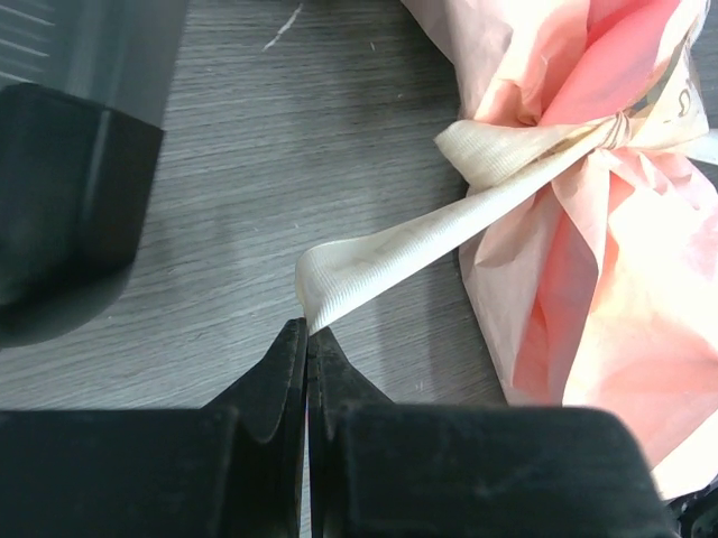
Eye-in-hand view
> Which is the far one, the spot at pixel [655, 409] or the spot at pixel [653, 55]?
the spot at pixel [655, 409]
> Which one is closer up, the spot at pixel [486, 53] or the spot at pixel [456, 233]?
the spot at pixel [456, 233]
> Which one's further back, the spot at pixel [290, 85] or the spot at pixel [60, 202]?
the spot at pixel [290, 85]
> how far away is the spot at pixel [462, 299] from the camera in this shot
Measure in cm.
27.0 centimeters
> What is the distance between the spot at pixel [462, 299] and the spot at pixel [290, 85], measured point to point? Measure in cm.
14.5 centimeters
